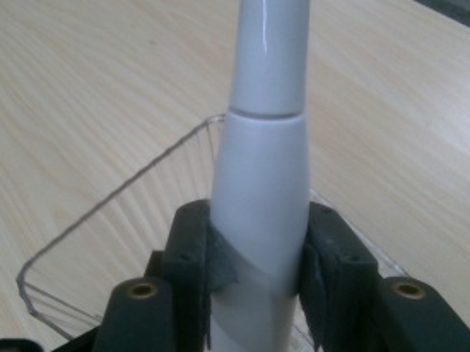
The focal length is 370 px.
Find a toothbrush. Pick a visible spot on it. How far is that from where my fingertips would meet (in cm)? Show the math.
Where the fingertips would meet: at (247, 233), depth ≈ 11.2 cm
Toothbrush: at (260, 195), depth ≈ 8.3 cm
Ahead = object depth - fingertip depth = 8.3 - 11.2 = -2.9 cm
Right of the fingertips ≈ 0.1 cm
Down from the fingertips ≈ -1.1 cm
Distance = √(ahead² + right² + down²) = √((-2.9)² + 0.1² + (-1.1)²) = 3.1 cm
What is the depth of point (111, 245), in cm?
23.6
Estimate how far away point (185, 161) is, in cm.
26.5
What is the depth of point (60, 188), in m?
0.259
